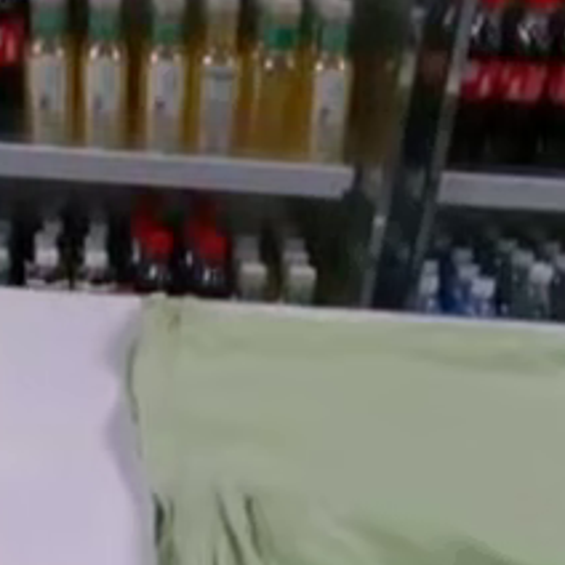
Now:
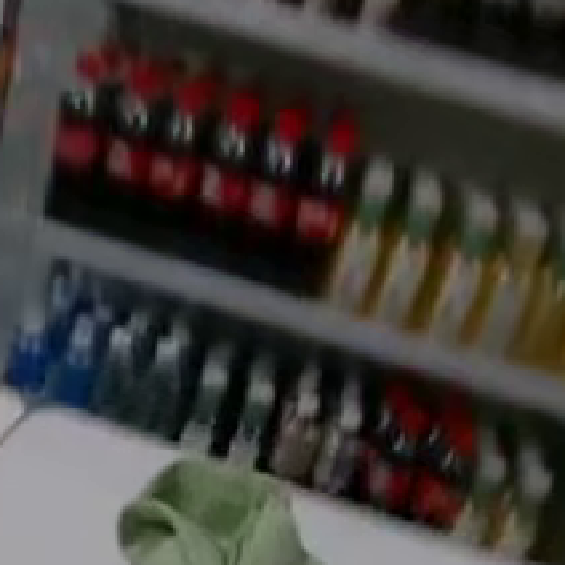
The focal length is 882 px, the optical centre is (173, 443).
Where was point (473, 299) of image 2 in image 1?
[183, 94]
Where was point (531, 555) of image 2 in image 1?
hidden
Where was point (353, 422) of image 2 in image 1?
[98, 262]
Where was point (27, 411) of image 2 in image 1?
out of view
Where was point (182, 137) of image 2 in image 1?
out of view
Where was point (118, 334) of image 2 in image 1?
out of view
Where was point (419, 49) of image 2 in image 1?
out of view
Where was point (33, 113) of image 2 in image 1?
out of view
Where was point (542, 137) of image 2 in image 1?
out of view
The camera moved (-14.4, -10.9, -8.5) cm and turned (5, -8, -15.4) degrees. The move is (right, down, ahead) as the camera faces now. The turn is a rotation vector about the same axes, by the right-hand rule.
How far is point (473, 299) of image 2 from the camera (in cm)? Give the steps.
In image 1: (183, 94)
Lens distortion: small
Corrected for the turn = (183, 94) rotated by (-5, 8, 15.4) degrees = (385, 205)
Parallax in y = 205 - 299 = -94 px
Pixels from centre = 205 - 443 = -238 px
Depth = (focal length · move down - pixels from centre · move ahead) / parallax = (882 · (-10.9) - (-238) · (-8.5)) / (-94) = (-9613.8 - 2023) / (-94) = -11636.8 / (-94) = 123.8 cm
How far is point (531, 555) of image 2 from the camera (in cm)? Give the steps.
In image 1: hidden, so can't triangulate
Depth by eye ≈ 134.0 cm
